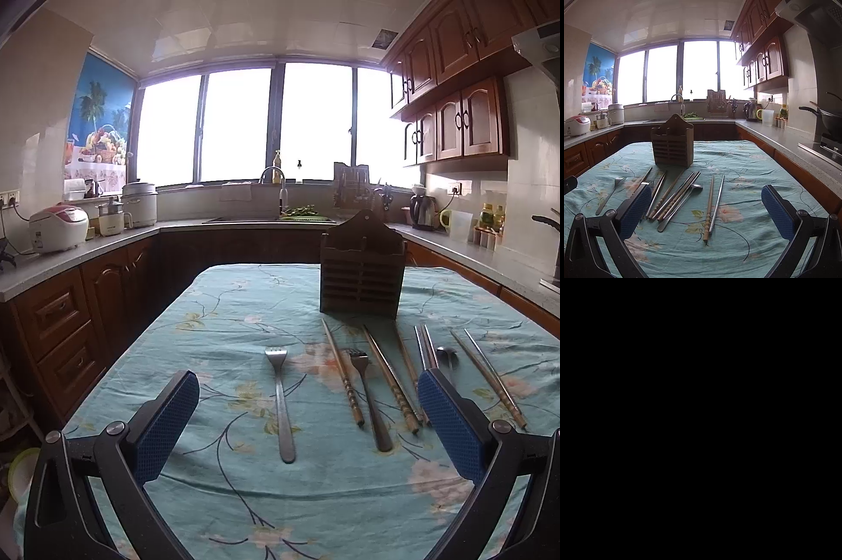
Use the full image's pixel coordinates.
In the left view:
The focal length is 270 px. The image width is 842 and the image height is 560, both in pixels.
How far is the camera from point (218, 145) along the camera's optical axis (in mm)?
2100

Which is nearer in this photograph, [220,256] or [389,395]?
[389,395]

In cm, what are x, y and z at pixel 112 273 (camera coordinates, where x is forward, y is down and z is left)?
(108.4, -4.4, 78.5)

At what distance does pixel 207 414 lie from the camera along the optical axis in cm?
24.0

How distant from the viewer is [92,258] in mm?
928

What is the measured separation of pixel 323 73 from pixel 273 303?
2.41 m

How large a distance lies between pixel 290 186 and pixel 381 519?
80.52 inches

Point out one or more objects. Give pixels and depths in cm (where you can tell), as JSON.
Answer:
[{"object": "teal floral cloth", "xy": [228, 327], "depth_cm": 42.0}, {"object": "metal spoon", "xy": [447, 356], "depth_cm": 31.8}, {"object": "kettle", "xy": [423, 212], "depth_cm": 158.0}, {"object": "lone fork", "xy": [281, 405], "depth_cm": 25.5}, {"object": "rice cooker", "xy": [59, 228]}, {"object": "brown slatted wooden utensil holder", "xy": [363, 270], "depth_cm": 43.6}]

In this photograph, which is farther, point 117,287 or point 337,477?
point 117,287

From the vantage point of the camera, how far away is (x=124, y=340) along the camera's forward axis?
1.17 meters

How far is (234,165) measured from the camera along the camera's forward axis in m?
2.15

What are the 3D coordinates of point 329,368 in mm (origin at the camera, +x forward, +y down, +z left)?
(314, 109, -60)

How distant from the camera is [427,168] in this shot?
2055 millimetres

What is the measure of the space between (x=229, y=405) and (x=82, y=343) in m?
0.95

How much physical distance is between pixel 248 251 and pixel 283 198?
0.58 metres

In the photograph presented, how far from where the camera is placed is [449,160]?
1.34 m

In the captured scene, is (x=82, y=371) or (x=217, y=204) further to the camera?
(x=217, y=204)

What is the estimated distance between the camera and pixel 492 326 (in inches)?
15.78
